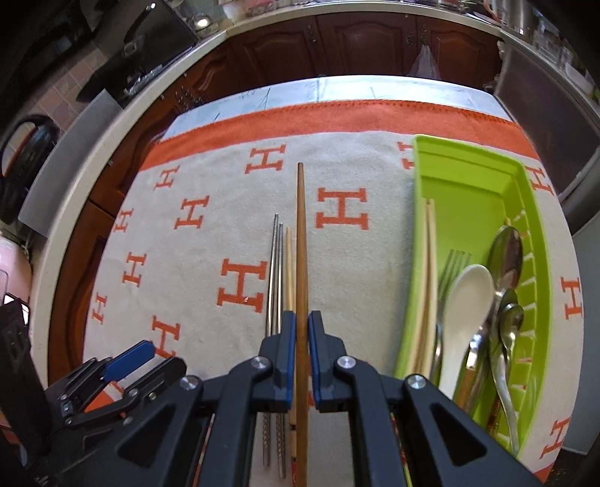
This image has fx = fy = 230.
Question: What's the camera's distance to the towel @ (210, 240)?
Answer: It's roughly 22.4 cm from the lens.

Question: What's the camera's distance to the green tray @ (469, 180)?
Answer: It's roughly 16.8 cm from the lens.

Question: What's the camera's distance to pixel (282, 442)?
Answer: It's roughly 13.8 cm from the lens.

